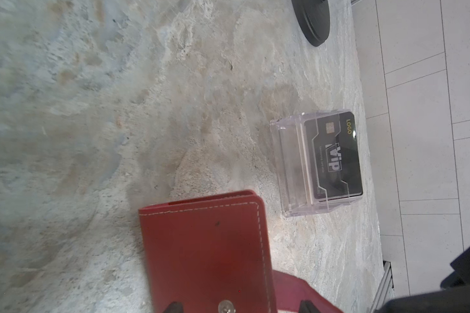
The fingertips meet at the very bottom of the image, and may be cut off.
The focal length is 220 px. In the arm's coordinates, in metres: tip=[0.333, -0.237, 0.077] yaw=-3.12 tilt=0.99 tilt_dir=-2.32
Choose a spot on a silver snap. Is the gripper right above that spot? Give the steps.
Silver snap: pixel (226, 310)
Spot straight below the gripper: (201, 298)
Offset right in the picture ≈ 0.009 m
Offset up in the picture ≈ -0.005 m
Picture right, in the arm's axes = (cos(yaw), sin(yaw)) = (cos(-3.12), sin(-3.12)) = (-1.000, -0.022)
Picture up, in the arm's axes = (-sin(yaw), cos(yaw)) = (0.022, -1.000)
Move = offset right × picture right + offset up × picture up = 0.009 × (-1.000, -0.022) + (-0.005) × (0.022, -1.000) = (-0.009, 0.005) m
New position = tip + move = (0.333, -0.237) + (-0.009, 0.005) = (0.324, -0.232) m
Length of the move = √((-0.009)² + 0.005²) = 0.010 m
Lined up (within 0.02 m)? 0.010 < 0.02, so yes
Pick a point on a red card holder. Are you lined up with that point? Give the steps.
Red card holder: pixel (210, 266)
Spot straight below the gripper: (201, 298)
Offset right in the picture ≈ 0.001 m
Offset up in the picture ≈ 0.015 m
Picture right, in the arm's axes = (cos(yaw), sin(yaw)) = (cos(-3.12), sin(-3.12)) = (-1.000, -0.022)
Picture up, in the arm's axes = (-sin(yaw), cos(yaw)) = (0.022, -1.000)
Move = offset right × picture right + offset up × picture up = 0.001 × (-1.000, -0.022) + 0.015 × (0.022, -1.000) = (-0.001, -0.015) m
New position = tip + move = (0.333, -0.237) + (-0.001, -0.015) = (0.332, -0.252) m
Length of the move = √((-0.001)² + (-0.015)²) = 0.015 m
Lined up (within 0.02 m)? 0.015 < 0.02, so yes
